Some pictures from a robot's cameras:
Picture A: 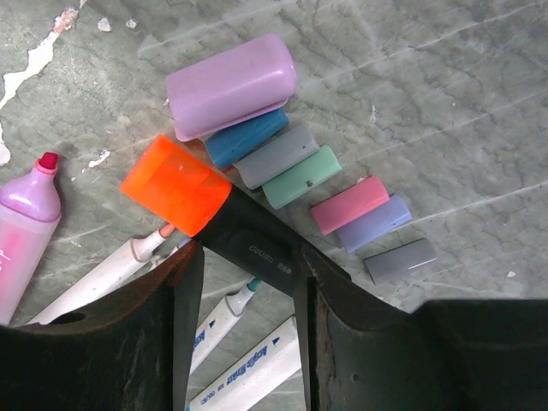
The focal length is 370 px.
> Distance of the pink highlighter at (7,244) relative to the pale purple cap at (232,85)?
105 millimetres
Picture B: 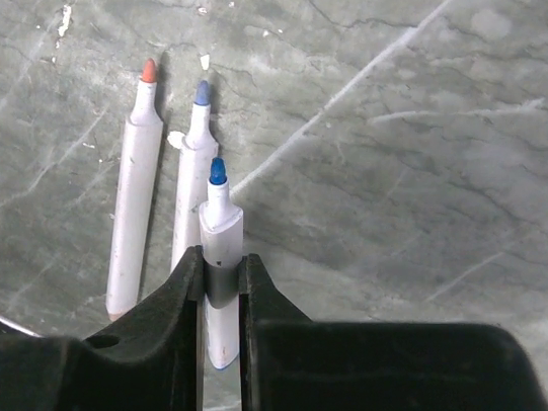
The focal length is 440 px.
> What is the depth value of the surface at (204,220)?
It's roughly 128 millimetres from the lens.
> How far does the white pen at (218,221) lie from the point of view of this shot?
Maybe 126 millimetres.
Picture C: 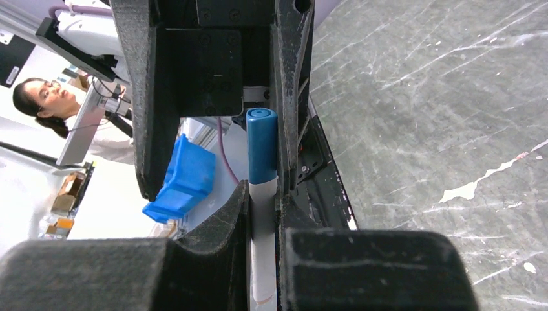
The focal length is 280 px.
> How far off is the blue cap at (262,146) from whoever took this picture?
About 110 millimetres.
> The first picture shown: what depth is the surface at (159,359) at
82 millimetres.
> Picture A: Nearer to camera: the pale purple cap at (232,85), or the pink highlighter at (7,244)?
Closer: the pale purple cap
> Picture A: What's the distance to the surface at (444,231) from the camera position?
That's 172 millimetres.
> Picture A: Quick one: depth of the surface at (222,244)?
Roughly 143 millimetres from the viewpoint.
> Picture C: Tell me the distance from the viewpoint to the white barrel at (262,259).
128 millimetres from the camera.
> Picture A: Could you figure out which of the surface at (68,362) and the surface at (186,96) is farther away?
The surface at (186,96) is further.
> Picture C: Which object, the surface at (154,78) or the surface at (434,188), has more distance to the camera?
My answer is the surface at (434,188).
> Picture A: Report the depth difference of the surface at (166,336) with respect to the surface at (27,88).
I'd say -36 millimetres.
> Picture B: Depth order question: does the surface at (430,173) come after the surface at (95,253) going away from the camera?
No.
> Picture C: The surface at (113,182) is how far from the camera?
I'd estimate 2525 millimetres.
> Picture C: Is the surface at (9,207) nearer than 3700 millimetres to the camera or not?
Yes.
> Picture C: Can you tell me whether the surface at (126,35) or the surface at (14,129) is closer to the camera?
Going with the surface at (126,35).
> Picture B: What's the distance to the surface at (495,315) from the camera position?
I'd say 162 millimetres.
